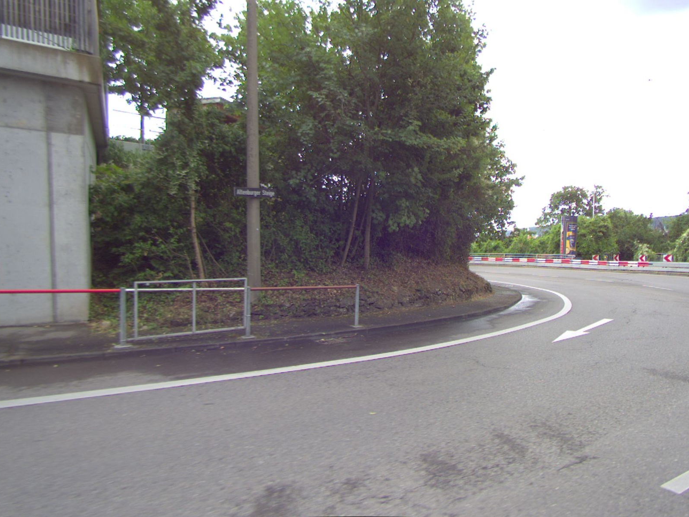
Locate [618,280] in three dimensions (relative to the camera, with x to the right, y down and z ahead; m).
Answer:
(16.17, 1.26, 24.32)

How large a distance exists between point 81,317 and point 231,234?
3.75 meters

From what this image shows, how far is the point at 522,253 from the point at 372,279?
3498cm

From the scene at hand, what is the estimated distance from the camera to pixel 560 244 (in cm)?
4099

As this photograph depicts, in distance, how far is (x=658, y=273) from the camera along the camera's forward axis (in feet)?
90.4

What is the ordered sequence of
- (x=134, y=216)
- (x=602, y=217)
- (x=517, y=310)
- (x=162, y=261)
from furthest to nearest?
1. (x=602, y=217)
2. (x=517, y=310)
3. (x=162, y=261)
4. (x=134, y=216)

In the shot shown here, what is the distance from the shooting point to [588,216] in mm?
45618

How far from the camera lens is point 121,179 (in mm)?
8924

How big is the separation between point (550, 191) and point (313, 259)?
5307 cm

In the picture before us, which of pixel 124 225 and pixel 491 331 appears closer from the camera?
pixel 491 331

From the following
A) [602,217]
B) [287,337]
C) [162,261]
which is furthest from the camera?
[602,217]

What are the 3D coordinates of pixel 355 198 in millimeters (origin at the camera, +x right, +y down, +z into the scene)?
(335, -1726, 12667)

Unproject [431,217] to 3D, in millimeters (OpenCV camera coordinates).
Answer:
(3516, -1585, 16978)

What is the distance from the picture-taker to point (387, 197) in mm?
11962

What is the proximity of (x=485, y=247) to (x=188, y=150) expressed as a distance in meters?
45.8

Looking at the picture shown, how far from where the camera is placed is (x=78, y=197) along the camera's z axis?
8525 mm

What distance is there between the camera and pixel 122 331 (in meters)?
7.08

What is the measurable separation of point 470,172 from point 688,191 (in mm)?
46221

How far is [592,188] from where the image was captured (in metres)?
54.4

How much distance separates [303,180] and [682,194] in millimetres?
54786

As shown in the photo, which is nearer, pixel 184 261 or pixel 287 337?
pixel 287 337

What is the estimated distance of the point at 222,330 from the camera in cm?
825

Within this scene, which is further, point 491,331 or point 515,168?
point 515,168
